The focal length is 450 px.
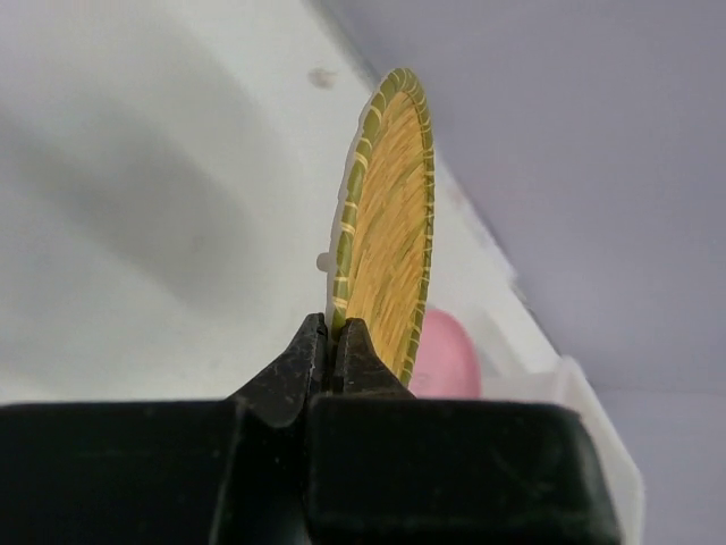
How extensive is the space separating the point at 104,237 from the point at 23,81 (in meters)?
0.108

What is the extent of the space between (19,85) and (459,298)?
20.81 inches

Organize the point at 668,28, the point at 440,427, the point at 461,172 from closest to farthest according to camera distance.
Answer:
the point at 440,427
the point at 668,28
the point at 461,172

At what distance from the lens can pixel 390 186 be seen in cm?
19.9

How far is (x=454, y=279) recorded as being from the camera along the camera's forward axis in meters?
0.629

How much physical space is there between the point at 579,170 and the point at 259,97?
40.2 cm

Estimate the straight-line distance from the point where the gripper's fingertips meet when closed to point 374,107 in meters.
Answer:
0.078

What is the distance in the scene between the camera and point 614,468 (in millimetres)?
708

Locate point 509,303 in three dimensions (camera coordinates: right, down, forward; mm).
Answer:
(263, 45, 752)

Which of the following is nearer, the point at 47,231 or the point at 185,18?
the point at 47,231

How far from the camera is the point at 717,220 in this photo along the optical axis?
1.776 ft

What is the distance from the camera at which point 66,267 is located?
287 mm

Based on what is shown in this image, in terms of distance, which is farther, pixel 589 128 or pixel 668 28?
pixel 589 128

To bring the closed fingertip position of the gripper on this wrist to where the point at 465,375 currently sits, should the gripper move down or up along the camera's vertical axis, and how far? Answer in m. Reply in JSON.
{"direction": "down", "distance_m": 0.115}

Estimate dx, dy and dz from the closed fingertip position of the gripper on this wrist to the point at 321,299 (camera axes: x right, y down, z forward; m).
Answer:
(-0.027, 0.005, 0.294)

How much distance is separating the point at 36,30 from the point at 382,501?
378 mm

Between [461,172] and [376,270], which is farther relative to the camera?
[461,172]

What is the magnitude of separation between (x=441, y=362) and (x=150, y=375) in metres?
0.366

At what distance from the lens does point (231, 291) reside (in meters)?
0.373

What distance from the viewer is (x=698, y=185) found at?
0.514m

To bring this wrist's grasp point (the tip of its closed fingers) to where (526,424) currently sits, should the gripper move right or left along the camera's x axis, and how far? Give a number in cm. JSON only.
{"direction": "right", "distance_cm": 1.8}

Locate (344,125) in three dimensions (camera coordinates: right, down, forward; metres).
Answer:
(-0.011, -0.169, 0.497)

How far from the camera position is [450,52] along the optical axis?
1.614 feet

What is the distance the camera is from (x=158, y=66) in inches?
13.64

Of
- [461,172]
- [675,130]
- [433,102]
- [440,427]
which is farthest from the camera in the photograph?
[461,172]

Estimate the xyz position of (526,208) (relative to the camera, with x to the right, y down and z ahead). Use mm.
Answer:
(250, -99, 643)

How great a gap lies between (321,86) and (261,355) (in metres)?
0.291
